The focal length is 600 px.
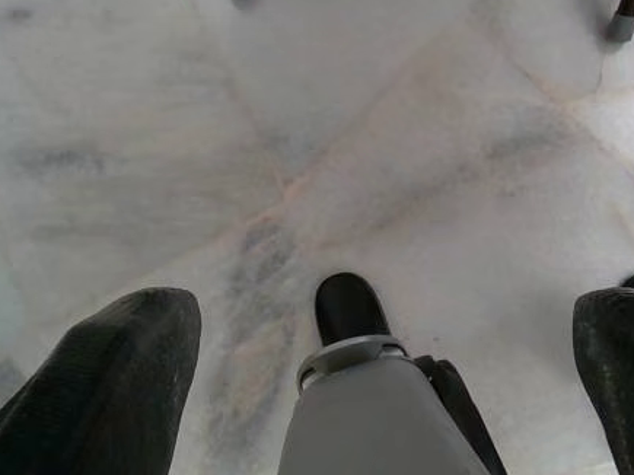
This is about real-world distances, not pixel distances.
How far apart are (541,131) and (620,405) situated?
59.5 centimetres

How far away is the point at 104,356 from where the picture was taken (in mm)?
72

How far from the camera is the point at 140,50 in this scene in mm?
676

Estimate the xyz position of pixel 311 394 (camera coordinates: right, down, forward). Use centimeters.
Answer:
(-0.3, 10.0, 37.2)

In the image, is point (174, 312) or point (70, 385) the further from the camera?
point (174, 312)

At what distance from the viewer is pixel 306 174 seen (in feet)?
2.13

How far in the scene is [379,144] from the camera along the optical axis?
646 millimetres

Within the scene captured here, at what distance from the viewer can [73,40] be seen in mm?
684

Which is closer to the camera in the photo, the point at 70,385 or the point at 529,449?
the point at 70,385

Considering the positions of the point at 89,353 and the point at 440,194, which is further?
the point at 440,194

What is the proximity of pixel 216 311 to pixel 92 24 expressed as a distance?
1.143 feet

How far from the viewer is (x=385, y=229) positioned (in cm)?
64.0

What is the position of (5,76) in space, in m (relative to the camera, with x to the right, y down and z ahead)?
(-0.349, -0.180, 0.692)

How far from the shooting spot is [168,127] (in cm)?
66.9

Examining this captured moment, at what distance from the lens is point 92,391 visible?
0.215ft

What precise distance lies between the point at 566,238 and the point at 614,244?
2.01 inches

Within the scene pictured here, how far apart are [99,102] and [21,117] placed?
0.303 ft

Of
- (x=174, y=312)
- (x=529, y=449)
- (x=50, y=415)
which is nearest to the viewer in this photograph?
(x=50, y=415)

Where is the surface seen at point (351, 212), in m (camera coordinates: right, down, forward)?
(0.039, -0.026, 0.644)

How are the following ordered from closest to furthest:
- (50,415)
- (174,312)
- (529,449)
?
1. (50,415)
2. (174,312)
3. (529,449)

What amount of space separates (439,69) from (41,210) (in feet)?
1.53

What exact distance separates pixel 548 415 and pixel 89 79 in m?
0.62

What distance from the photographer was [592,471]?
602 mm
